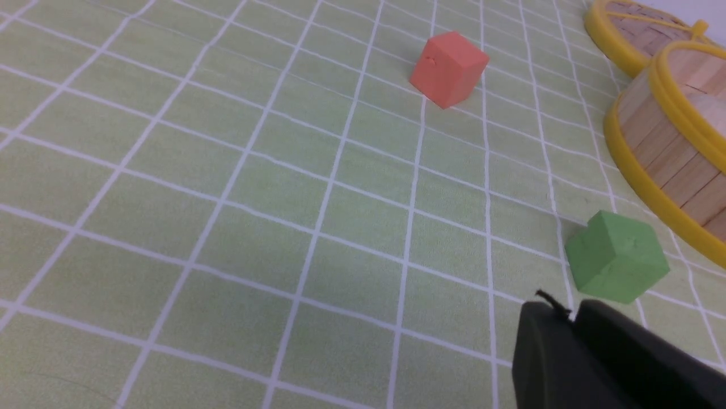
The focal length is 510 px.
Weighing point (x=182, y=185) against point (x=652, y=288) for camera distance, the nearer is point (x=182, y=185).
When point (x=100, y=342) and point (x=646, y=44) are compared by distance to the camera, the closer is point (x=100, y=342).
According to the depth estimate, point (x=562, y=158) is 15 inches from the camera.
